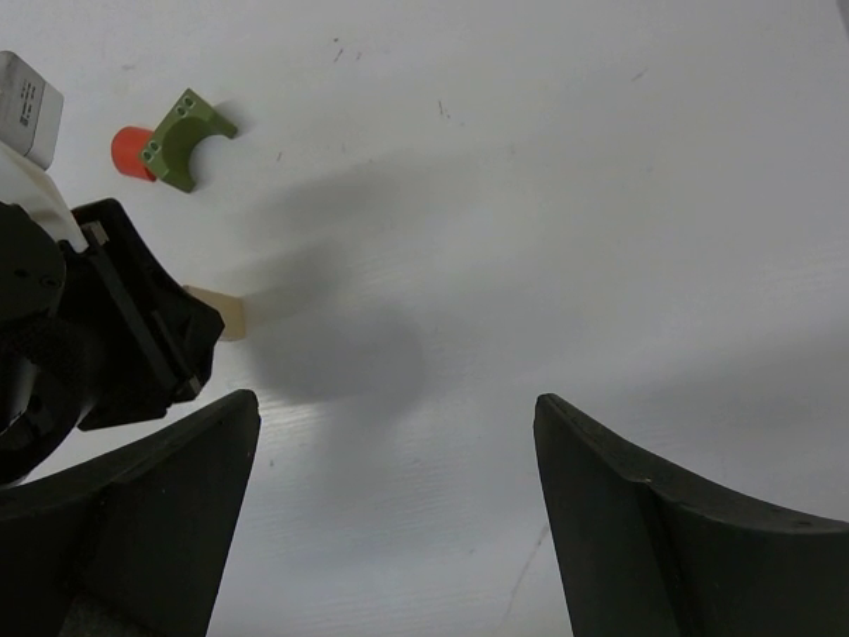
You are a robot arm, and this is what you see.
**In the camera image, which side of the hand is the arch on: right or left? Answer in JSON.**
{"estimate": "left"}

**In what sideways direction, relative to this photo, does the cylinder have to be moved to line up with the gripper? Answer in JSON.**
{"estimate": "right"}

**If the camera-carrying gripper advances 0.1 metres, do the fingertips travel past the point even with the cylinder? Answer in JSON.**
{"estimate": false}

